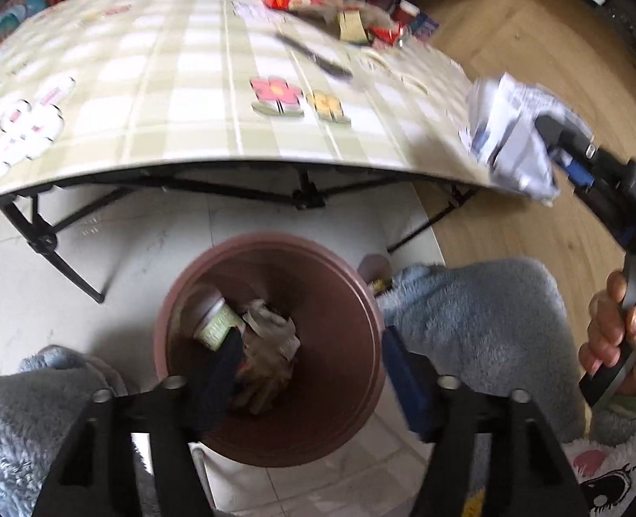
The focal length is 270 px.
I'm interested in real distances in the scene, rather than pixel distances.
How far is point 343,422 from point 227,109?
1.053 ft

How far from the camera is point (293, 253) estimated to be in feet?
1.039

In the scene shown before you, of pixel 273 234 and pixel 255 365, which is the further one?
pixel 255 365

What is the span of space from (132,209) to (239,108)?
57.8 cm

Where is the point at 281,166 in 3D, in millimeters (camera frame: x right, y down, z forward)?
(-22, -55, 152)

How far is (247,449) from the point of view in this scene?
21.1cm

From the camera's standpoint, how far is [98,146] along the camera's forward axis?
10.0 centimetres

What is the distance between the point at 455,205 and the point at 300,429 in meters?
0.554

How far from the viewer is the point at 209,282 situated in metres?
0.299

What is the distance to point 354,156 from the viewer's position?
172 millimetres

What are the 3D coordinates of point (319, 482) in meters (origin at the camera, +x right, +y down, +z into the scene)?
(0.010, 0.567, 0.495)

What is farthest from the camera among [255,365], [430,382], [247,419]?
[255,365]

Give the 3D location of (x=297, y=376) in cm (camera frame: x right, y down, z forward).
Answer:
(-3.4, 20.5, 42.9)

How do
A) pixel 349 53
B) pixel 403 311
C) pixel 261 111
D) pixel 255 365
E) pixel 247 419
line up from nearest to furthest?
1. pixel 261 111
2. pixel 349 53
3. pixel 247 419
4. pixel 255 365
5. pixel 403 311

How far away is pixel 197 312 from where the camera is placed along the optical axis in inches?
13.60

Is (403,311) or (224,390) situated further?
(403,311)

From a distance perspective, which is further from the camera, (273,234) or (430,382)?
(273,234)

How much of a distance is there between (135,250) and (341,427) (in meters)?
0.568

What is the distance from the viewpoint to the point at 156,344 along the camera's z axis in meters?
0.205

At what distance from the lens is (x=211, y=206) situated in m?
0.640

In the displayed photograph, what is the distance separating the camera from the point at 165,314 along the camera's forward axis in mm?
218

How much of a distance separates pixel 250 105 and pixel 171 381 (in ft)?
0.540

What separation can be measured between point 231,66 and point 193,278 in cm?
20.3
